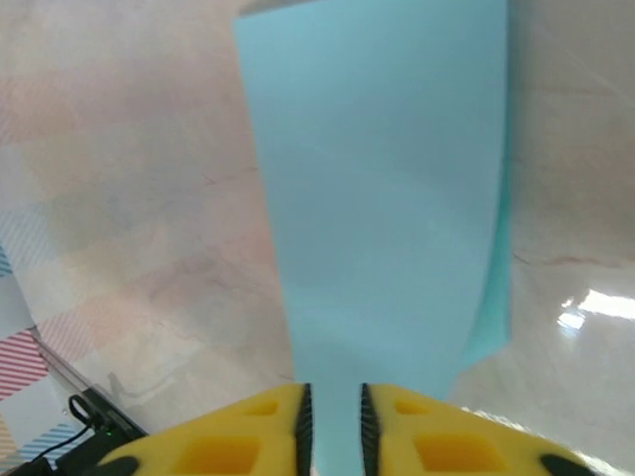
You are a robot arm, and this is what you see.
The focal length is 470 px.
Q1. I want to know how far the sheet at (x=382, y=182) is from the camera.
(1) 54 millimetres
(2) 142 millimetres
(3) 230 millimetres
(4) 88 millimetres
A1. 2

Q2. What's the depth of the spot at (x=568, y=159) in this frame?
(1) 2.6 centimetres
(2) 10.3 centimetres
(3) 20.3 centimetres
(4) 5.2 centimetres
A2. 2

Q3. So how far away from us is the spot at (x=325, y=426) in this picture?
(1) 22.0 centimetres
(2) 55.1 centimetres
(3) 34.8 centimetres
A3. 1

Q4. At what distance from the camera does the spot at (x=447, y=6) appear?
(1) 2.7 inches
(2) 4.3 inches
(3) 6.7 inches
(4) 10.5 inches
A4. 2

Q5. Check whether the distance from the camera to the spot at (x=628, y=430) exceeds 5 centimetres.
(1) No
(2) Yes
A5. 2

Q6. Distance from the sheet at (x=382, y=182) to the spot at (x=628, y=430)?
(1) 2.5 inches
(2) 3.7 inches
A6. 2

